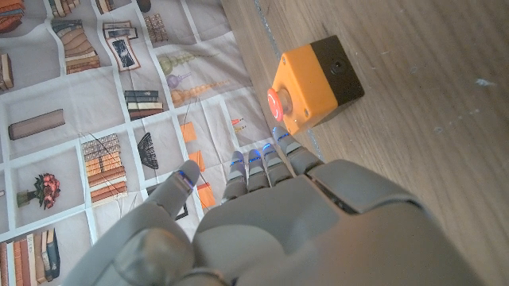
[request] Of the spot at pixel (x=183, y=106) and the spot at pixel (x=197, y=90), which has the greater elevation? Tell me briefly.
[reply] It's the spot at pixel (x=183, y=106).
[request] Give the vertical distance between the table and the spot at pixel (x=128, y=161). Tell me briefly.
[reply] Its height is 0.445 m.
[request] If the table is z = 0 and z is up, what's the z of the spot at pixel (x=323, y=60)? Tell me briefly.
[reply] Its height is 0.027 m.
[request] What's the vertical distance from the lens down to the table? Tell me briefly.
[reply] It's 0.148 m up.
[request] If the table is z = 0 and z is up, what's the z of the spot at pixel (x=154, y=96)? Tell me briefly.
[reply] Its height is 0.321 m.
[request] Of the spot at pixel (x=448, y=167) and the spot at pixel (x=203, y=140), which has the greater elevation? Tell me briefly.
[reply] It's the spot at pixel (x=203, y=140).
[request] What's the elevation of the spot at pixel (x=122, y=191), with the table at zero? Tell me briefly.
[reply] Its height is 0.480 m.
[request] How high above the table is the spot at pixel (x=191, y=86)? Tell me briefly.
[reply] Its height is 0.196 m.
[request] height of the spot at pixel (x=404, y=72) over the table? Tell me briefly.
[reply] Its height is 0.000 m.
